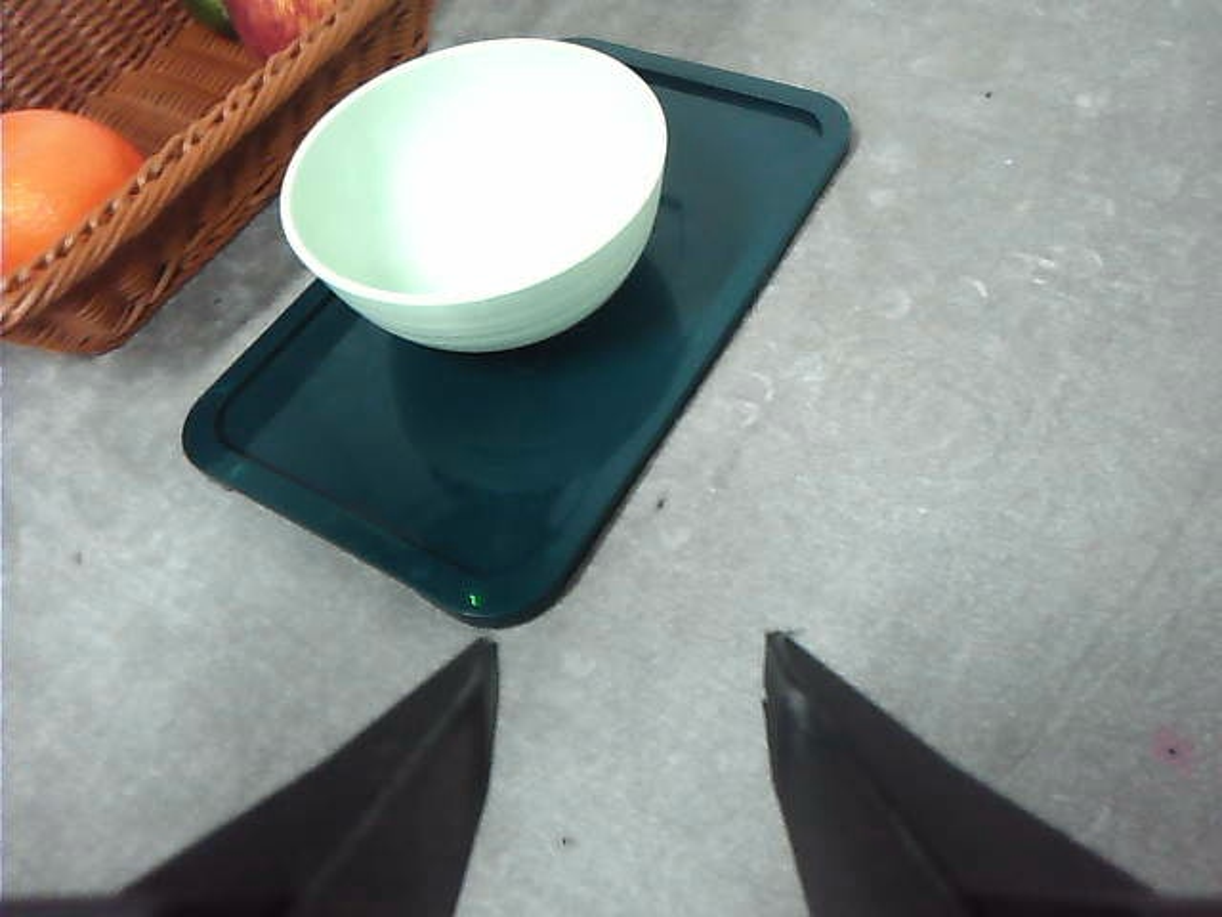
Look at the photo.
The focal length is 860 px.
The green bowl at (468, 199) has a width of 128 millimetres.
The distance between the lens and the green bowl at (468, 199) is 348 millimetres.
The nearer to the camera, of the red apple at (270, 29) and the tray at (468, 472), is the tray.
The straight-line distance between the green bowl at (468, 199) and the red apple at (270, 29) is 127 millimetres.
